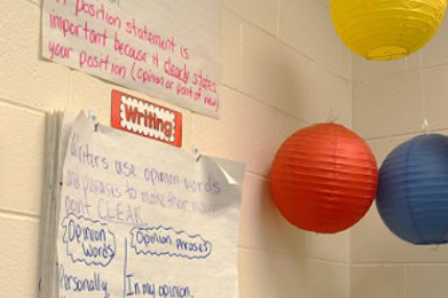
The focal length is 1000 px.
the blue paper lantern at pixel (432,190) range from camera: 2.1 m
